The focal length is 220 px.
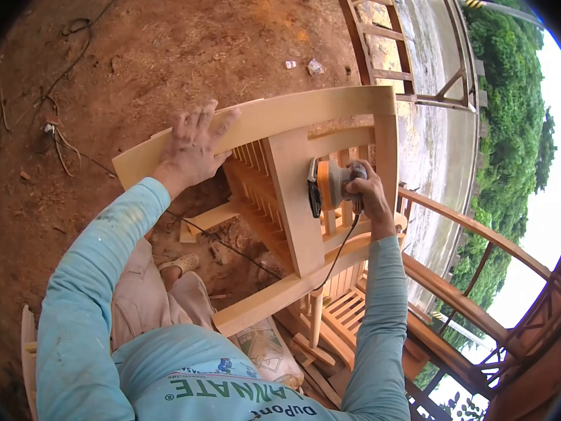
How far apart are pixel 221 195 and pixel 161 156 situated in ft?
3.172

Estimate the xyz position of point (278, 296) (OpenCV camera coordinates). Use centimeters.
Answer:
(-0.5, 27.0, 64.2)

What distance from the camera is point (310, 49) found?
47.35 inches

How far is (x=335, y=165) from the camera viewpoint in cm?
46.4

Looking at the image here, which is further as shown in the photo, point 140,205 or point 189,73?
point 189,73

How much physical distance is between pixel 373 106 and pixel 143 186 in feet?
1.711

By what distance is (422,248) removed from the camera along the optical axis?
4119 millimetres

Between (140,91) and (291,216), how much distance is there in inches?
39.35

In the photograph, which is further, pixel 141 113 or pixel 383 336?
pixel 141 113

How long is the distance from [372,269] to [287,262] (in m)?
0.393

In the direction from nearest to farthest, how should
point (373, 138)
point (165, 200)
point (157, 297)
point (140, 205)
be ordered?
point (140, 205), point (165, 200), point (157, 297), point (373, 138)

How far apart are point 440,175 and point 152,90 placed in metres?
4.742

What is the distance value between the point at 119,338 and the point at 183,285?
44.1 centimetres

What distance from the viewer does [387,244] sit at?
397 mm

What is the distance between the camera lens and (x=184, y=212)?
1163 millimetres

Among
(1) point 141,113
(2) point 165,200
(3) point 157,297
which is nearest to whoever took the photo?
(2) point 165,200

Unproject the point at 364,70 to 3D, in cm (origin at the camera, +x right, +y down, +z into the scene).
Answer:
(46.6, -78.4, 94.9)

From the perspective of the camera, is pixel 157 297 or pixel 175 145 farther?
pixel 157 297

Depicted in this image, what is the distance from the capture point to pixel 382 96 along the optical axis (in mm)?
444

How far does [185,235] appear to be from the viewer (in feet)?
3.931

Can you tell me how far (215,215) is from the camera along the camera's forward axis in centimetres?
125.0

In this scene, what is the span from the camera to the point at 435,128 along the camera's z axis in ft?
9.375

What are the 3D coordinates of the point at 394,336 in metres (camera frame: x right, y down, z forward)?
(0.207, 0.221, 0.299)
